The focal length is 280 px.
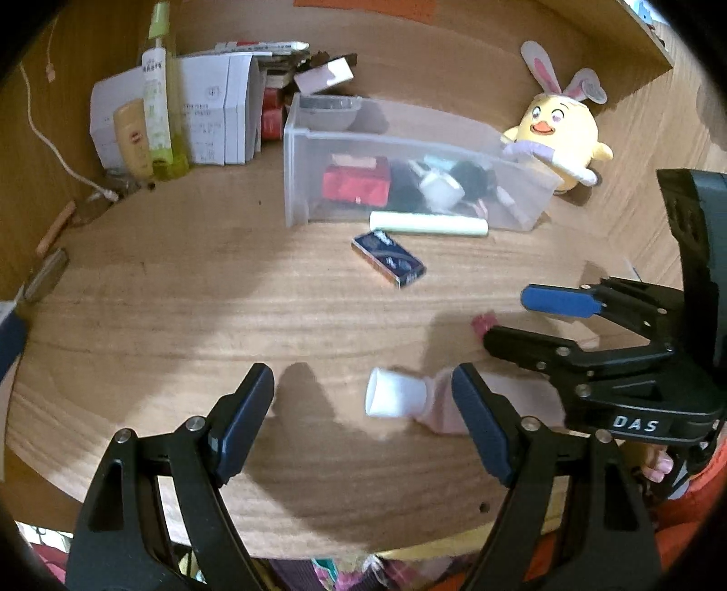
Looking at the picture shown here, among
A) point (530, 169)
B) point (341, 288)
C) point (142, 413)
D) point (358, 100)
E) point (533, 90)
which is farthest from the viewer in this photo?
point (533, 90)

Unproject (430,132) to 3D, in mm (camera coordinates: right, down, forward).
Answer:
(85, -206, 306)

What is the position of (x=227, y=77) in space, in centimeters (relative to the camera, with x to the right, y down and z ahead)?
(-13.7, -21.7, 19.2)

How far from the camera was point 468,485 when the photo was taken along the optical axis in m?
0.10

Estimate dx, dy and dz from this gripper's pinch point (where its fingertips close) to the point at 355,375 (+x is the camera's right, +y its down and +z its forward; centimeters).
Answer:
(-0.4, 0.6, 0.7)

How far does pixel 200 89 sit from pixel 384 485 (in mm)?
363

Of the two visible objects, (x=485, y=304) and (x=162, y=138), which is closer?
(x=485, y=304)

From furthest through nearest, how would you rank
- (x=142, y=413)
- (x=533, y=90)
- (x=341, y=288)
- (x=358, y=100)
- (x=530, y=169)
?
(x=533, y=90)
(x=358, y=100)
(x=530, y=169)
(x=341, y=288)
(x=142, y=413)

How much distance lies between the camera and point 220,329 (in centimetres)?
14.1

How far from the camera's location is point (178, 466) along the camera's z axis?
0.05 m

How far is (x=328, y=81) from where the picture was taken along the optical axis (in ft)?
0.92

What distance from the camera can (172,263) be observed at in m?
0.17

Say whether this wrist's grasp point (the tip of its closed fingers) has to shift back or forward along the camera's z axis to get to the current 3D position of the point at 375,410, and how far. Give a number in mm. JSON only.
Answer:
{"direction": "back", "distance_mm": 20}

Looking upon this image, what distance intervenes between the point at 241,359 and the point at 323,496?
0.259 ft

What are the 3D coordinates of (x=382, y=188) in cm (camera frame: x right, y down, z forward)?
(1.4, -7.9, 19.8)

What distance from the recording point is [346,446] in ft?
0.37

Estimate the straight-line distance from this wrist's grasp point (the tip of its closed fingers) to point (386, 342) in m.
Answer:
0.03

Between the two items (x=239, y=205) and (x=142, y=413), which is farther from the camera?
(x=239, y=205)

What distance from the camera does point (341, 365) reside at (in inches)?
5.51

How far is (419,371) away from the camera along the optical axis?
14.3cm

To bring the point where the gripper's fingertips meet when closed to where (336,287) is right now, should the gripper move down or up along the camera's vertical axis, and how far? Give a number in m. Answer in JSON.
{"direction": "up", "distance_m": 0.039}

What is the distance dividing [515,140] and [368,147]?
1.333ft

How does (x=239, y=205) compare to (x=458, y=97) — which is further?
(x=458, y=97)

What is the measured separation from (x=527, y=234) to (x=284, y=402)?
284 millimetres

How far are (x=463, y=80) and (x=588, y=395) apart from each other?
48.5 centimetres

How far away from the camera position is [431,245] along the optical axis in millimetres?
217

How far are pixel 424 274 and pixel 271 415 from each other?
13.5 centimetres
